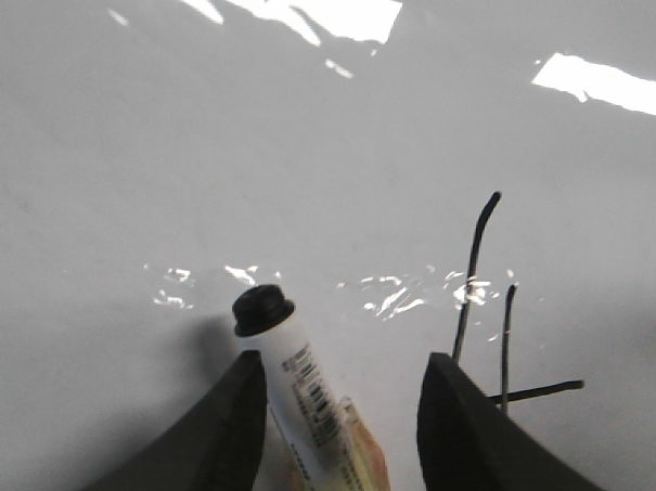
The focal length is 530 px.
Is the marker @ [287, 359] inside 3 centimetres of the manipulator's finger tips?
Yep.

